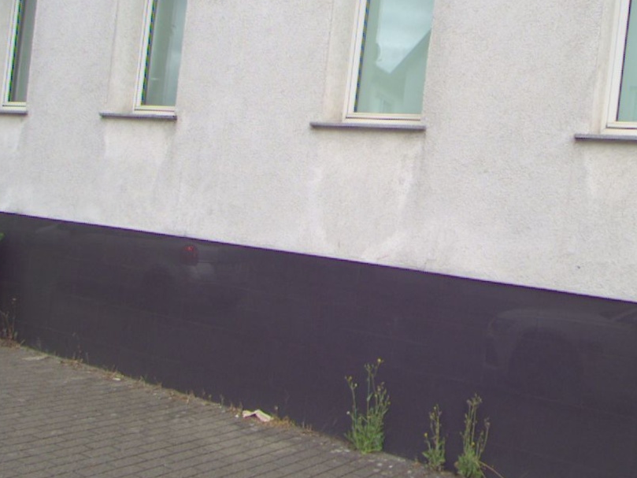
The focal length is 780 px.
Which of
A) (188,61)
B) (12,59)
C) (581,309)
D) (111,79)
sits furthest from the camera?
(12,59)

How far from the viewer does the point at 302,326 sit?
5.15 m

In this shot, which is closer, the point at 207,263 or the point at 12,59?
the point at 207,263

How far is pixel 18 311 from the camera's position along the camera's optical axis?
6913mm

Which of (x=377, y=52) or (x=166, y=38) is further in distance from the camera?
(x=166, y=38)

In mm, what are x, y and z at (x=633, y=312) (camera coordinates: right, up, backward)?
(1659, -372, -3950)

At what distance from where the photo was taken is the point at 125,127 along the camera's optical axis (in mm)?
6324

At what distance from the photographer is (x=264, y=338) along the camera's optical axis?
539cm

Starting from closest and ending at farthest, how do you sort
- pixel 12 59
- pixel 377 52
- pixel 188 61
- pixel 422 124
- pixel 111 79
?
pixel 422 124 → pixel 377 52 → pixel 188 61 → pixel 111 79 → pixel 12 59

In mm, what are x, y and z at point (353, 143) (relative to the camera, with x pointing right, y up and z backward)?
(239, 599, -5088)

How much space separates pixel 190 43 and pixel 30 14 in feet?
8.91

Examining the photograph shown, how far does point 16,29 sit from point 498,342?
5.63m

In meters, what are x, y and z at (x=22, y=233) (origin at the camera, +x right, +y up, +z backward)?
(-2.52, 0.04, -6.98)

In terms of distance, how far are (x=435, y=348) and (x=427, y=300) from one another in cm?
28

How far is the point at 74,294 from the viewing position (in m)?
6.52

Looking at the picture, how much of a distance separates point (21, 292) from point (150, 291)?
155 cm

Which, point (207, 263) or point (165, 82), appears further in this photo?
point (165, 82)

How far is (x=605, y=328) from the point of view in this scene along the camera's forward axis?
4020mm

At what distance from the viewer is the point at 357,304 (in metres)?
4.94

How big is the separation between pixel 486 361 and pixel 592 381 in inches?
24.7

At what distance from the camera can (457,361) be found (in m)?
4.52

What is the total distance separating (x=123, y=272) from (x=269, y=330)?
1.51 m

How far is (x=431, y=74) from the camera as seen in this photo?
472 centimetres
